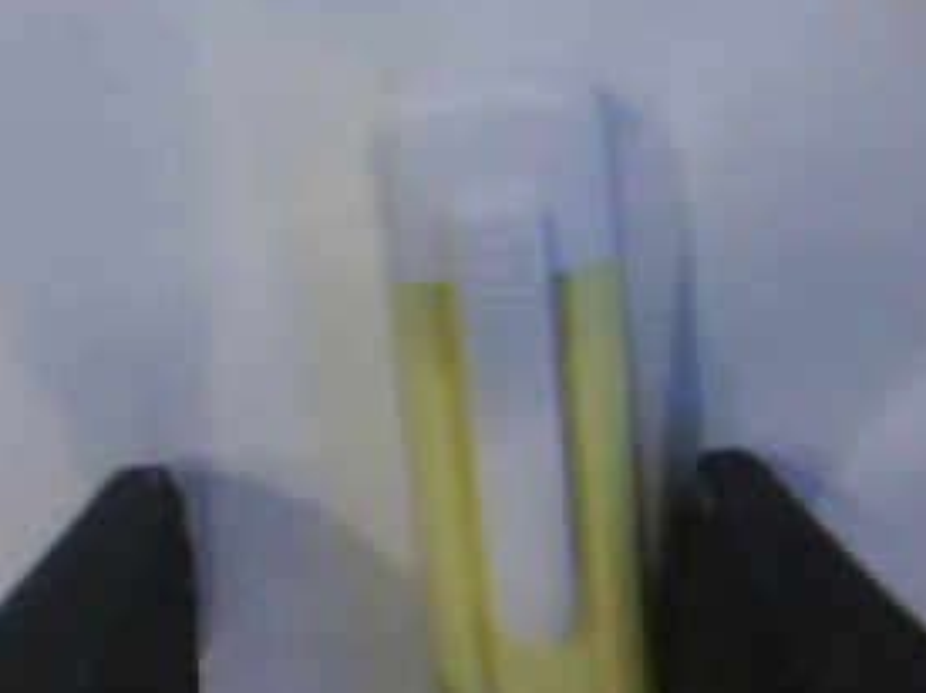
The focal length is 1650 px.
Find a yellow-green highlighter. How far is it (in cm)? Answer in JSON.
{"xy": [500, 176], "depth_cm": 10.7}
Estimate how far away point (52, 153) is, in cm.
11.7
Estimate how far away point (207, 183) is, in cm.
11.7
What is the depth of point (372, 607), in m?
0.12
